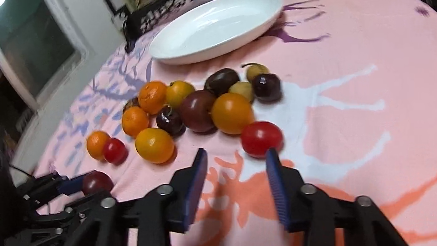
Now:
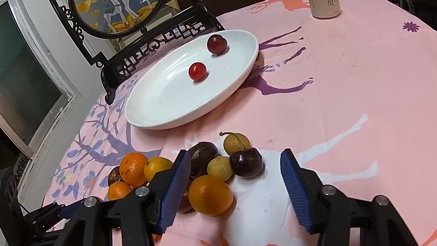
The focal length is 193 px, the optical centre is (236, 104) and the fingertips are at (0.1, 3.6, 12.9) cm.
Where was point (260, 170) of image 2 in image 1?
[279, 95]
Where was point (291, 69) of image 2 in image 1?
[310, 26]
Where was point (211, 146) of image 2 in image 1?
[235, 73]
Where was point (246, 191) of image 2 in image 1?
[265, 113]
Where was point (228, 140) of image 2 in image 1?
[250, 69]
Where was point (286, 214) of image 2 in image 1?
[300, 133]
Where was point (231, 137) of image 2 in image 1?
[253, 66]
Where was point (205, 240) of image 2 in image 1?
[219, 157]
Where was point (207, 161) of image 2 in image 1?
[230, 85]
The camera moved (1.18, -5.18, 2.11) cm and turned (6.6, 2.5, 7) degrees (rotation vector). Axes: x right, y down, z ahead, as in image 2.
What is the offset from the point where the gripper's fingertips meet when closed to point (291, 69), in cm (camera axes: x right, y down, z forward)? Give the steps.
Match in image 1: (310, 26)
Lens distortion: too large to triangulate
Depth by eye ≈ 25.6 cm
Right of the camera ≈ 7.6 cm
Down from the camera ≈ -4.8 cm
Offset = (right, down, depth) − fingertips = (7.6, -4.8, 25.6) − (0.1, 3.6, 12.9) = (7.5, -8.4, 12.7) cm
Would closing now pinch that exact spot? no
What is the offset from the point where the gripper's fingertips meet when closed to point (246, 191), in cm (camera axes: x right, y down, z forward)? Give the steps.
Match in image 1: (265, 113)
Lens distortion: too large to triangulate
Depth by eye ≈ 16.1 cm
Right of the camera ≈ 0.9 cm
Down from the camera ≈ 7.8 cm
Offset = (right, down, depth) − fingertips = (0.9, 7.8, 16.1) − (0.1, 3.6, 12.9) = (0.8, 4.2, 3.2) cm
Would closing now pinch that exact spot? no
